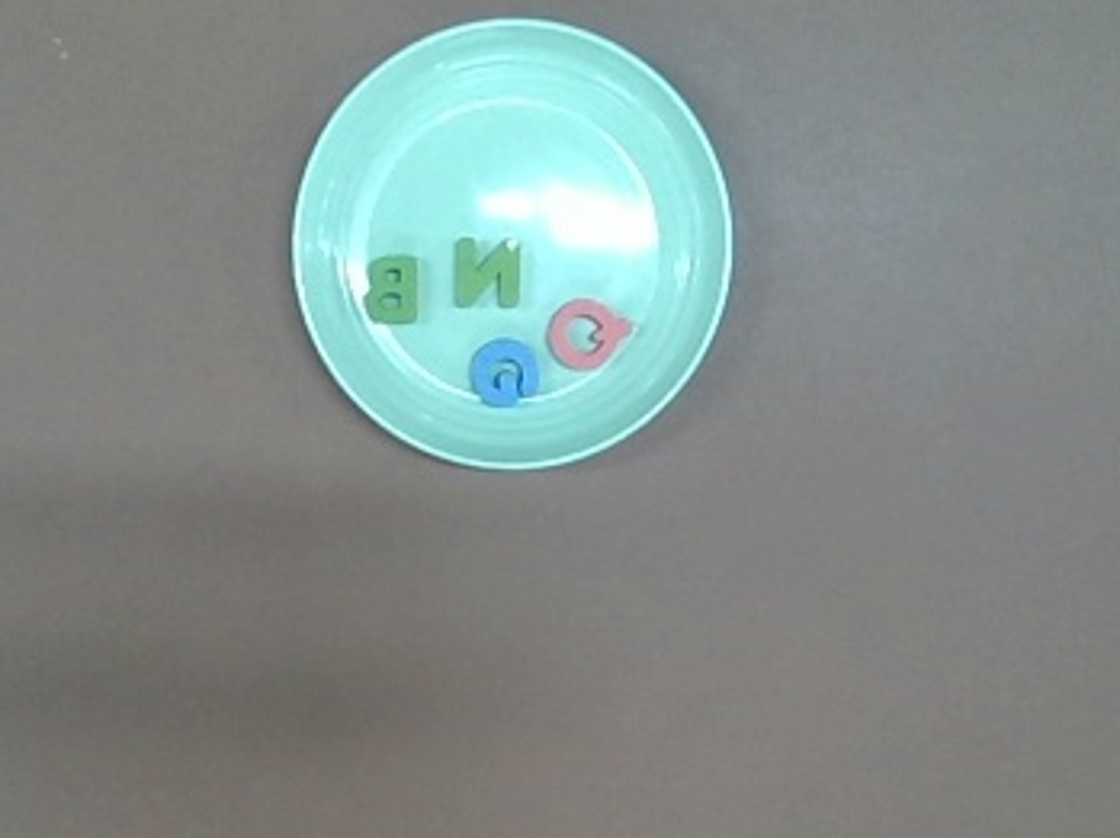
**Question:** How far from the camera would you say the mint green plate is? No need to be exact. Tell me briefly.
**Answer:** Approximately 58 centimetres.

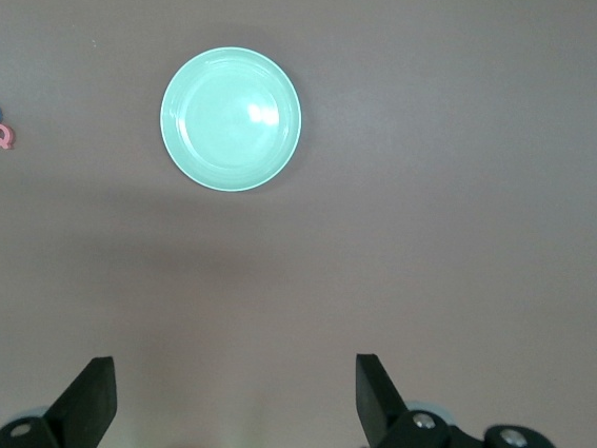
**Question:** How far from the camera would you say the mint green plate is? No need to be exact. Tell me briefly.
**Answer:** Approximately 59 centimetres.

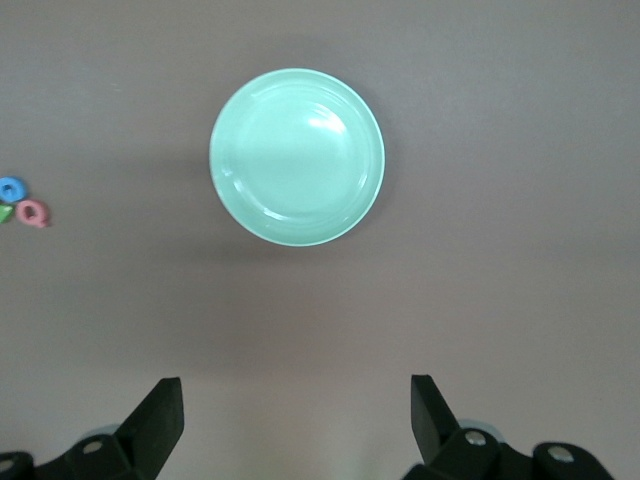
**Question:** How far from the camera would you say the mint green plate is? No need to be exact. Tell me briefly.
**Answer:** Approximately 46 centimetres.

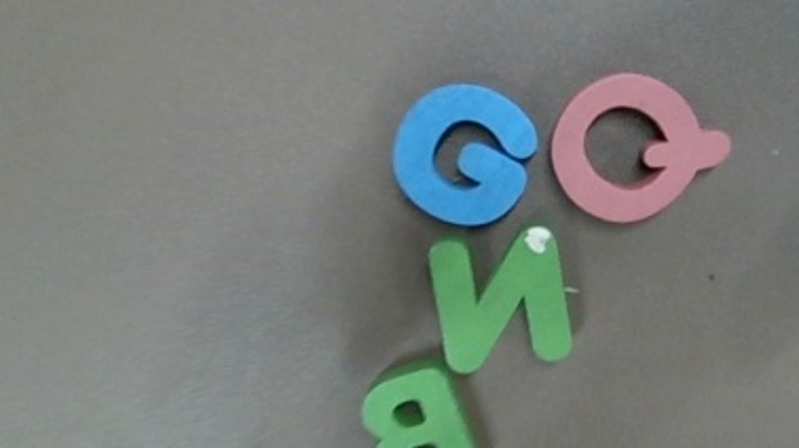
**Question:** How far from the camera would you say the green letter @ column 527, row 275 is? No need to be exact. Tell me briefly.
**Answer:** Approximately 19 centimetres.

